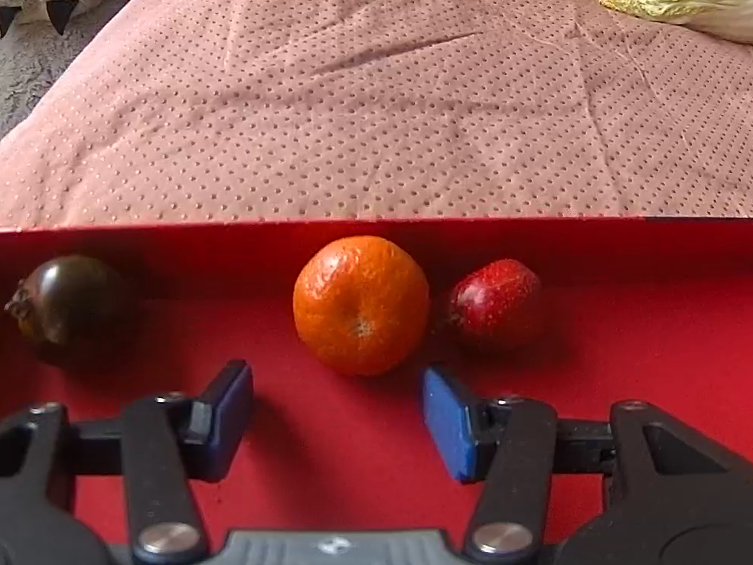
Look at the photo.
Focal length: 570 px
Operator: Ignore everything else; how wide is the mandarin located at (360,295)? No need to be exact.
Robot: around 0.04 m
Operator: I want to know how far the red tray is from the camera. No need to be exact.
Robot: around 0.19 m
